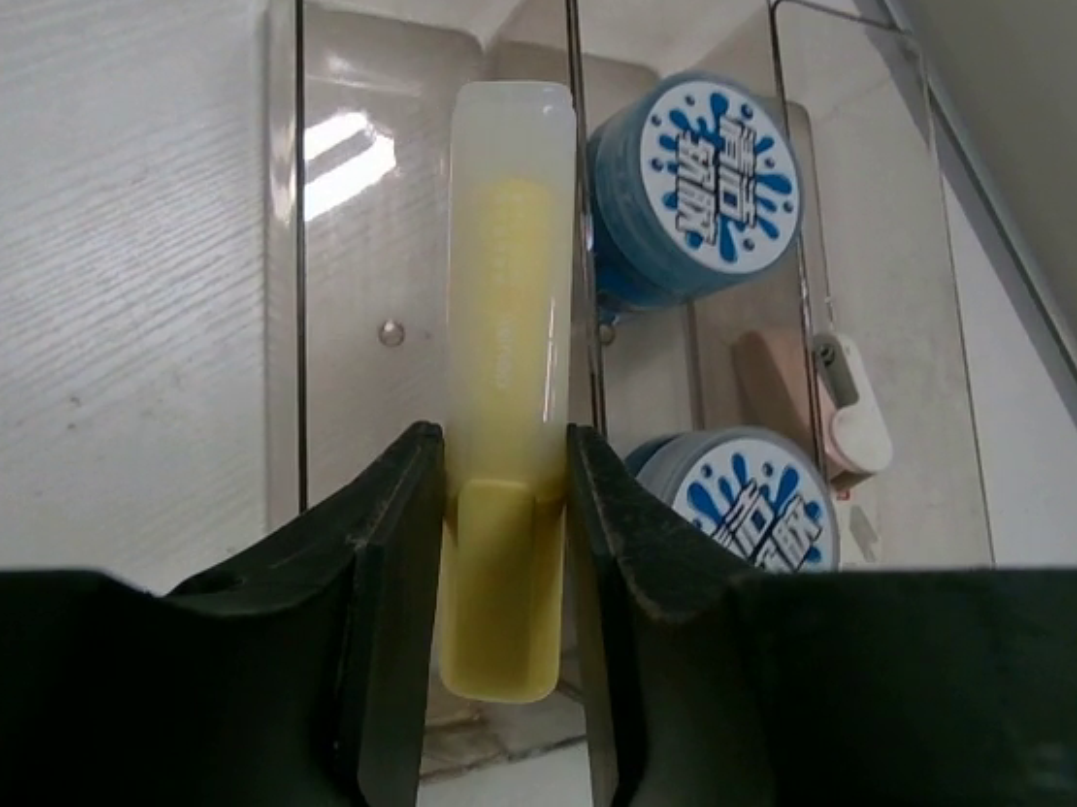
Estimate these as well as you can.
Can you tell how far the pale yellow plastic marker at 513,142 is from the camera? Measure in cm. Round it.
Close to 14 centimetres.
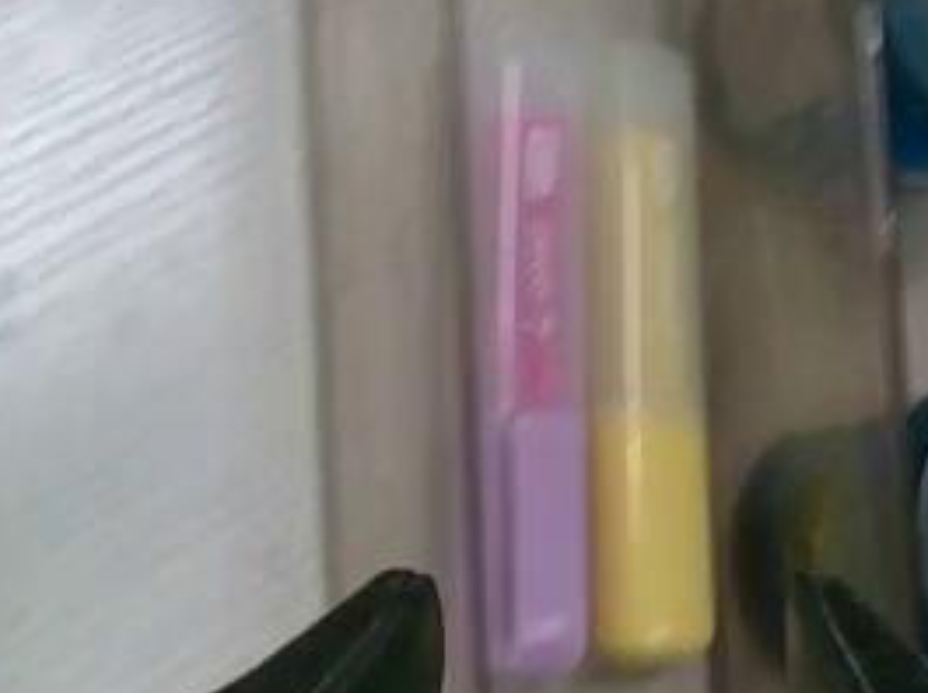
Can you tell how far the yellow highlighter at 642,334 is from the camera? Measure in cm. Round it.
Close to 25 centimetres.
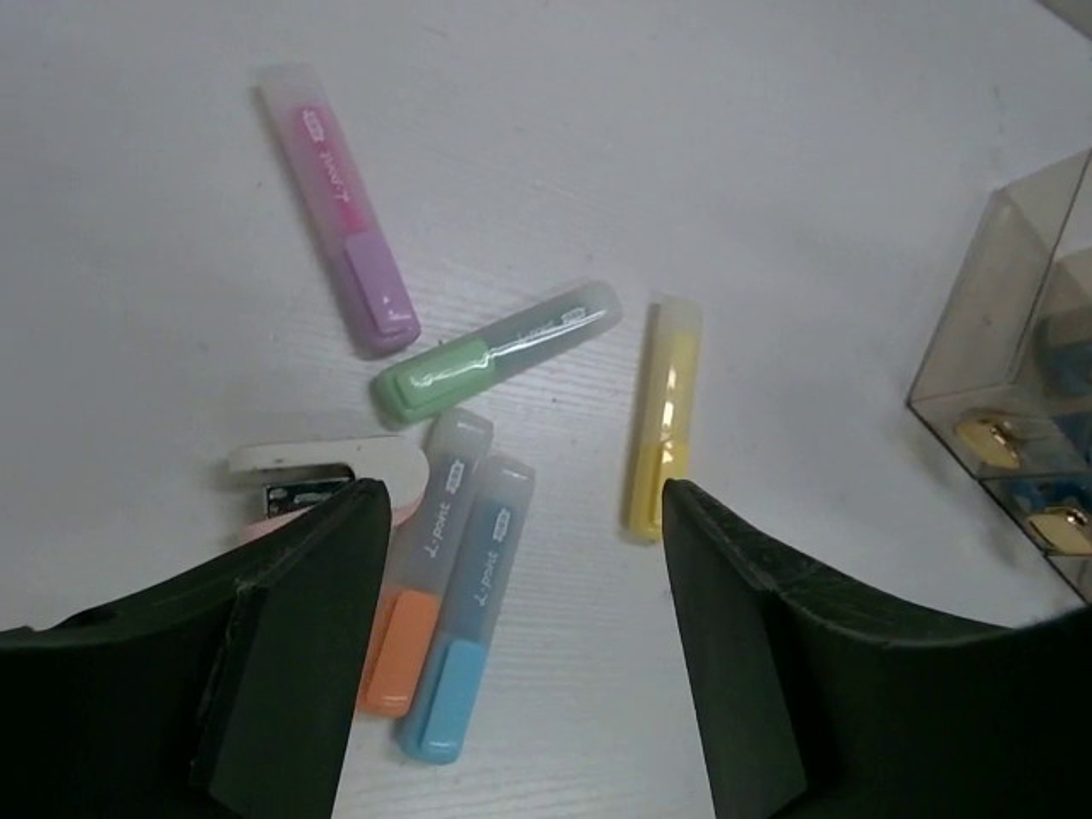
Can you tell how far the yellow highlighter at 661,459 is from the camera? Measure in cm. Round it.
Close to 31 centimetres.
